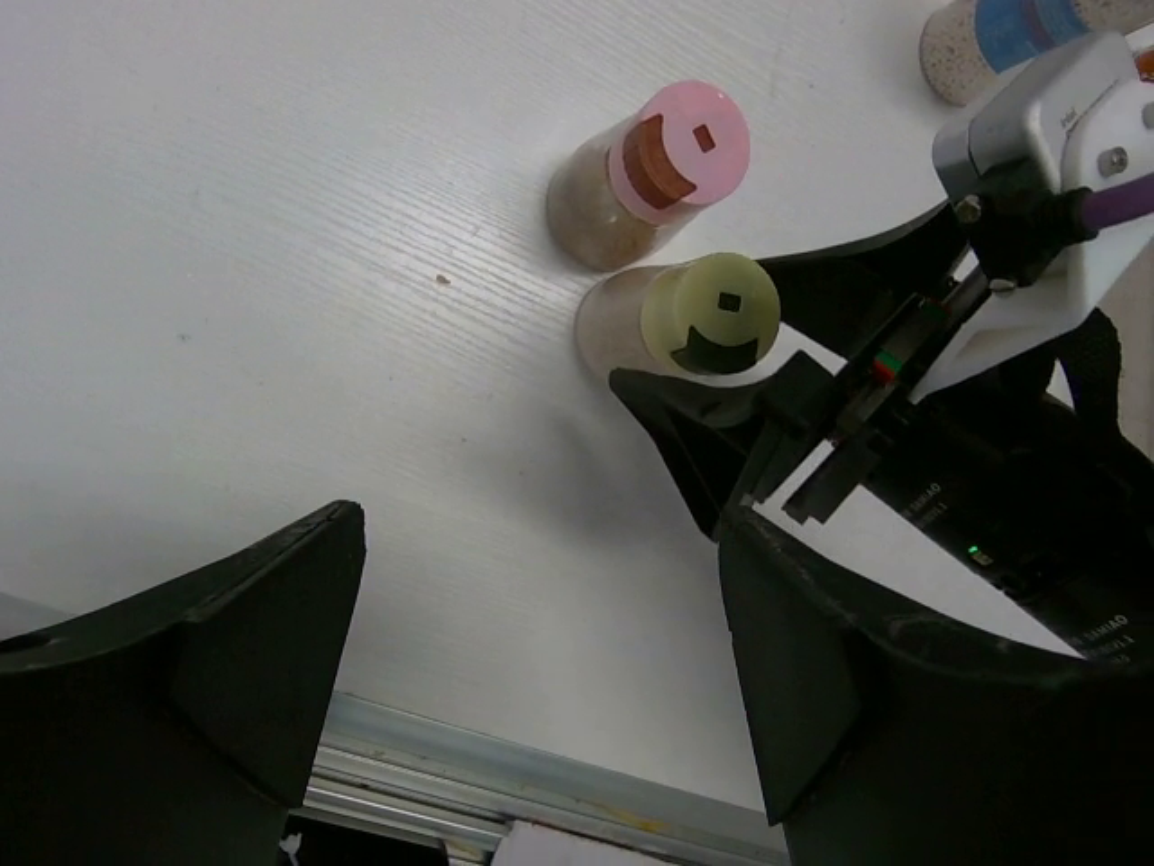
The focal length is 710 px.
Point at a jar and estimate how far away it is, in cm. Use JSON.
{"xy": [704, 316], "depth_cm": 27.4}
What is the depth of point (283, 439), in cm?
33.4
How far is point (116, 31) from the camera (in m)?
0.305
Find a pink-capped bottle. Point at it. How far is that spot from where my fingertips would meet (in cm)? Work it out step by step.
Where the fingertips would meet: at (538, 519), depth ≈ 14.9 cm
Pink-capped bottle: at (671, 161), depth ≈ 26.3 cm
Forward = object depth − fingertip depth = 26.3 − 14.9 = 11.4 cm
Right of the fingertips ≈ 4.6 cm
Down from the fingertips ≈ -12.0 cm
Total distance = √(forward² + right² + down²) = √(11.4² + 4.6² + (-12.0)²) = 17.2 cm
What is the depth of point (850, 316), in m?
0.281
